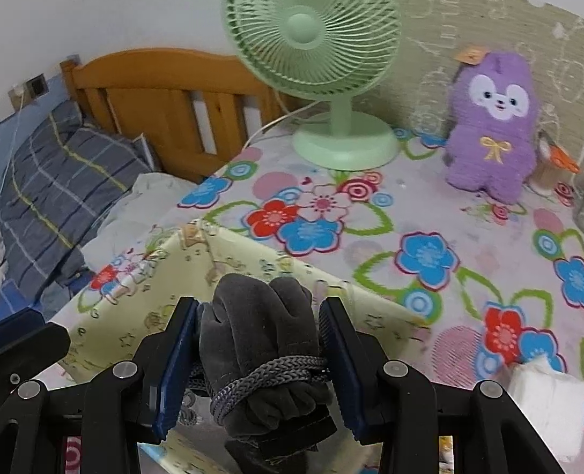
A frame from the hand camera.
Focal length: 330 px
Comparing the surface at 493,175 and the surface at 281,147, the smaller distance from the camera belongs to the surface at 493,175.
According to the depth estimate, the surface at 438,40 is 42.0 cm from the camera.
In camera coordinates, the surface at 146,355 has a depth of 8.3 cm.
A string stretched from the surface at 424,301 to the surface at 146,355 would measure 28.4 cm.
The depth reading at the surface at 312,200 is 42.5 cm.
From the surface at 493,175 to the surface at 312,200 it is 25.3 cm.
